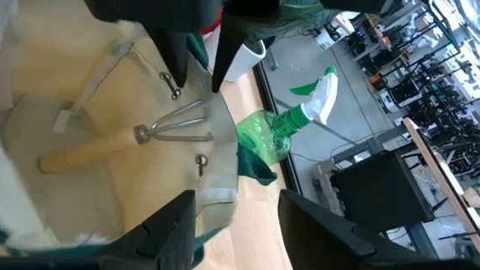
Which object has less sideways clearance from the picture's left border, the bottle at [267, 129] or the wooden tool handle?
Answer:
the wooden tool handle
If this photo were placed immediately to the right of another photo, would the wooden tool handle be closer to the join than to this photo's outer edge?
Answer:
yes
Which would a tape measure from the camera show a smaller reading for, the wooden tool handle or the bottle at [267, 129]?
Answer:
the wooden tool handle
Of the bottle at [267, 129] and the wooden tool handle, is the bottle at [267, 129] the one that isn't nearer the camera?
Answer:
yes
Turning the camera which way, left or right, would fail to move the bag at [59, 89] toward the centre of the frame?
Answer:
right
